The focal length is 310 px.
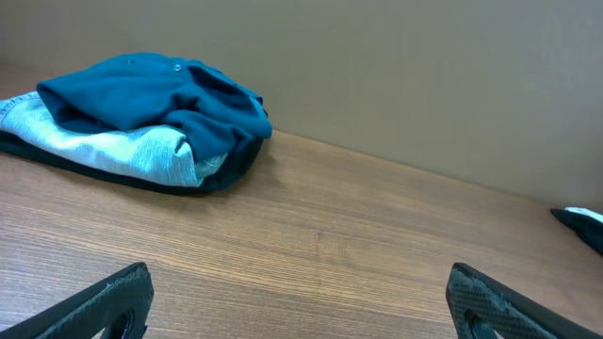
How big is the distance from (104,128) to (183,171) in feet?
0.334

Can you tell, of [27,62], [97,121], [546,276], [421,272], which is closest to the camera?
[97,121]

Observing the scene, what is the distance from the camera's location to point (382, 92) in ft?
1.915

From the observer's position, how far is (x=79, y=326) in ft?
0.215

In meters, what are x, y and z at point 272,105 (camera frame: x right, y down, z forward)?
(-0.058, -0.126, 0.598)

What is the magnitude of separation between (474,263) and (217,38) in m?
0.544

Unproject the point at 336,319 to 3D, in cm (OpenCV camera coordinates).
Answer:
(3.3, 14.1, 28.8)

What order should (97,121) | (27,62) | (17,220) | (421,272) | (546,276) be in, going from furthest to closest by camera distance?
(27,62) → (546,276) → (421,272) → (97,121) → (17,220)

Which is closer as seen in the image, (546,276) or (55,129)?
(55,129)

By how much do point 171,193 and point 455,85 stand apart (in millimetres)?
530

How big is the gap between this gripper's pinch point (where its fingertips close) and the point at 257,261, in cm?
23.7

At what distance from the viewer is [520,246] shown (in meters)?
0.511

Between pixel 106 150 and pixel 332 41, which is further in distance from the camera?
pixel 332 41

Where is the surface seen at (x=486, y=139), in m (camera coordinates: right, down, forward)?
(0.388, -0.065, 0.639)

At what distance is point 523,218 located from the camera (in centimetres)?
61.1

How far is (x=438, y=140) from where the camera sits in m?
0.640

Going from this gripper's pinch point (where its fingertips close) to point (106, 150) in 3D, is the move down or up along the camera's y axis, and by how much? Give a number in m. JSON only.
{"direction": "up", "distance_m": 0.055}

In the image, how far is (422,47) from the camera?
53.9 cm

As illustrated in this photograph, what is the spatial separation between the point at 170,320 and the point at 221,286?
0.172ft

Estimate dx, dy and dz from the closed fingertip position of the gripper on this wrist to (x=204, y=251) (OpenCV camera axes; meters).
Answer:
(-0.098, 0.049, 0.214)

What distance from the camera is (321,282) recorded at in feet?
1.054

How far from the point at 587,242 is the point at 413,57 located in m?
0.503

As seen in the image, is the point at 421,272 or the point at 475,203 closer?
the point at 421,272

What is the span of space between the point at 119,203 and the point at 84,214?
34 millimetres

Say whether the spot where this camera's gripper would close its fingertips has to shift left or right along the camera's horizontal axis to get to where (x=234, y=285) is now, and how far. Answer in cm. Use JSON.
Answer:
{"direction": "left", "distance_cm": 6.3}

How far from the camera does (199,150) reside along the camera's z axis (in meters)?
0.336

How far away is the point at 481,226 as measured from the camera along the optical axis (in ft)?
1.741
